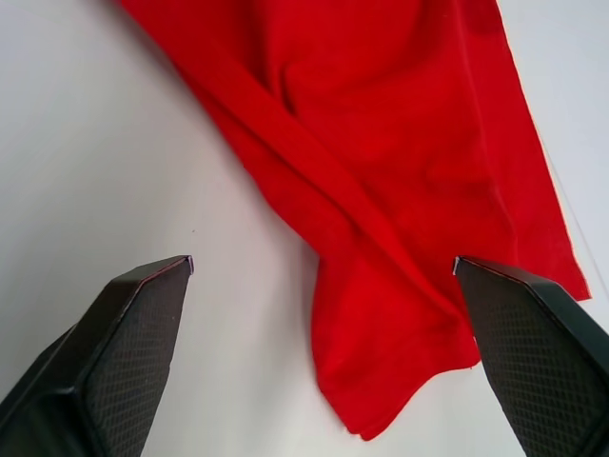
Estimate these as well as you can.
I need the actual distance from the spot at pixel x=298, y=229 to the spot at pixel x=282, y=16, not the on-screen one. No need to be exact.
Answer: approx. 0.10 m
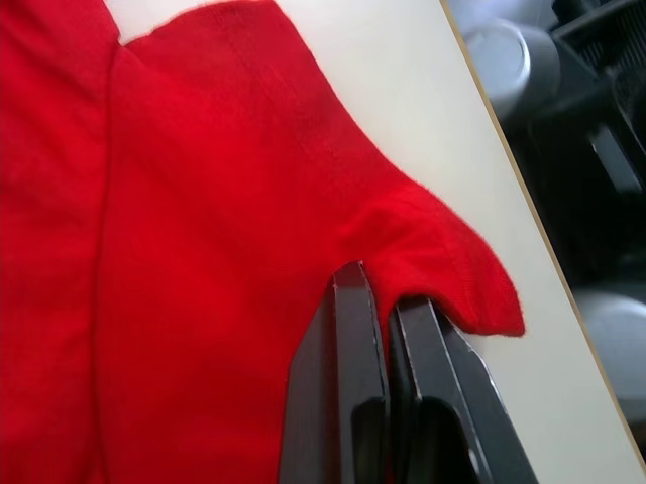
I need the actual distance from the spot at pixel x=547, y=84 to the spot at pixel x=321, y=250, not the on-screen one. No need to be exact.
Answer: approx. 0.30 m
